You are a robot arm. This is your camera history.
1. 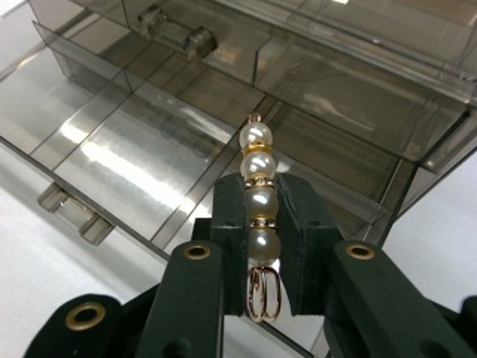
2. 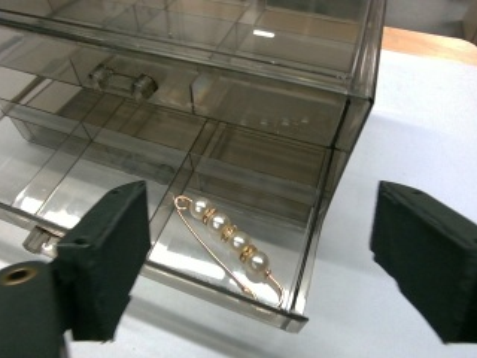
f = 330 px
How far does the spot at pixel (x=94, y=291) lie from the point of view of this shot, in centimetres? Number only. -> 6.5
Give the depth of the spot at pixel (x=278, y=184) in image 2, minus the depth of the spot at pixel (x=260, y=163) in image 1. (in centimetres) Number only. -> 8.2
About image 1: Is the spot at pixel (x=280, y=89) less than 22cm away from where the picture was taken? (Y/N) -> Y
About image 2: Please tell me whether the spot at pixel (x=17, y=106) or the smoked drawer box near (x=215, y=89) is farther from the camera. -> spot at pixel (x=17, y=106)
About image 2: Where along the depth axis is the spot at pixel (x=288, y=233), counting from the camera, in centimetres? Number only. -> 20.8
